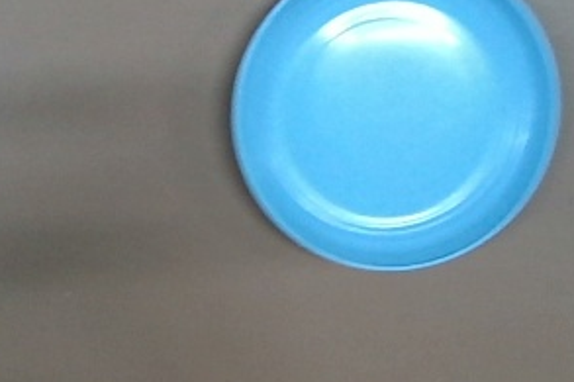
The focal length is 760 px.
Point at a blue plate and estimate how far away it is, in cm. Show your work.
Location: (394, 95)
Edges: (232, 110), (559, 110)
Span in the image = 559 − 232 = 327 px
True span ≈ 20.0 cm
Distance from the camera = focal length × true span ÷ span in the image = 760 × 20.0 ÷ 327 = 46.5 cm
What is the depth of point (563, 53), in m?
0.477
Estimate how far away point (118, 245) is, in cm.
50.5
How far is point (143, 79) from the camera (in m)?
0.483
